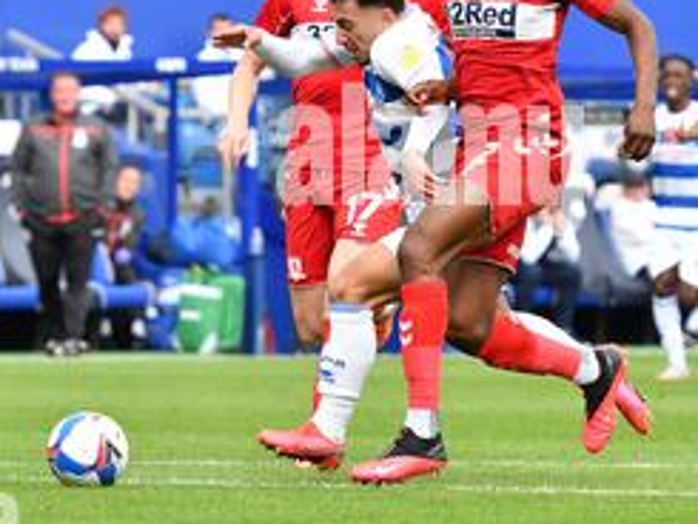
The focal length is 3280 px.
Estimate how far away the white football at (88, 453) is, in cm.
1207.8
